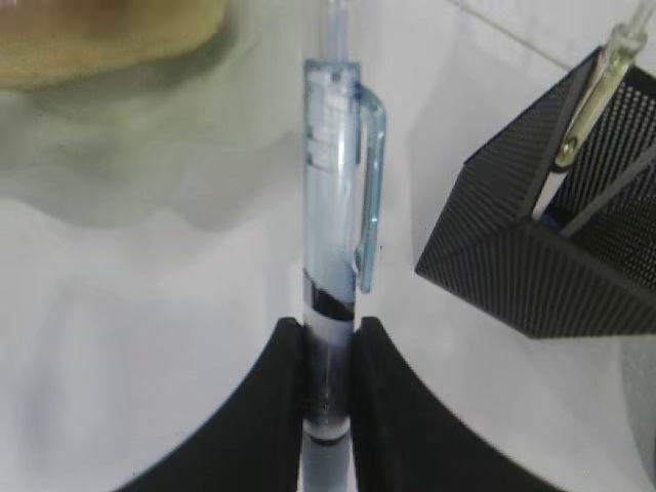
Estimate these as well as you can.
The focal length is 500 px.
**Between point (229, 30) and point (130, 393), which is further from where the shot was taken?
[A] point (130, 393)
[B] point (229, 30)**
B

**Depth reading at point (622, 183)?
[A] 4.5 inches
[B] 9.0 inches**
B

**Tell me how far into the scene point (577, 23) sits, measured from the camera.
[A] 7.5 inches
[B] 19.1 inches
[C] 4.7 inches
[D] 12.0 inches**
D

